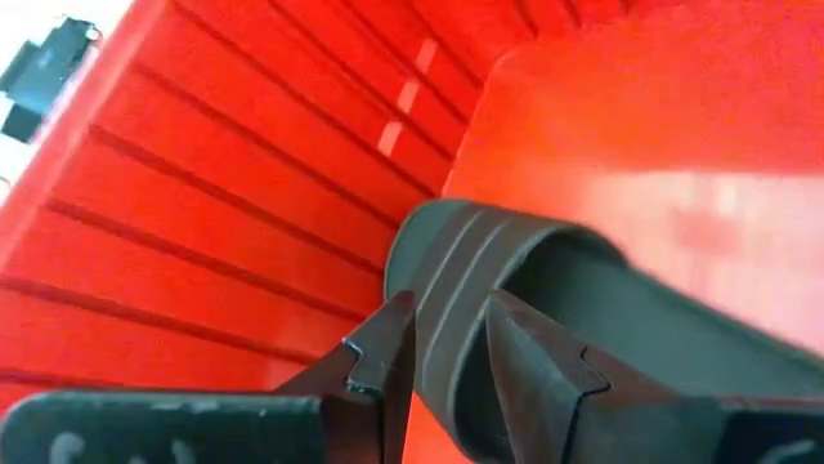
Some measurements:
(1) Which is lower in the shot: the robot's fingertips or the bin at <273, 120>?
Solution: The robot's fingertips.
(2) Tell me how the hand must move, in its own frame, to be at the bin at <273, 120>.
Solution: Left: 0.087 m / up: 0.037 m / forward: 0.135 m.
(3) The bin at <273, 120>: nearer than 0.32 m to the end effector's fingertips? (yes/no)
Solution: Yes.
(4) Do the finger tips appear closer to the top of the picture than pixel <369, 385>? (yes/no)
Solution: Yes.
